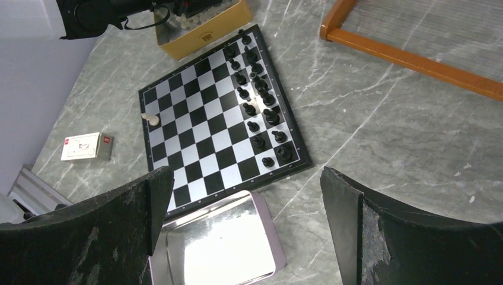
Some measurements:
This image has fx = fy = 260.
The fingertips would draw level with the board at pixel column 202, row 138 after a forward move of 21 cm.
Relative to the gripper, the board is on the left.
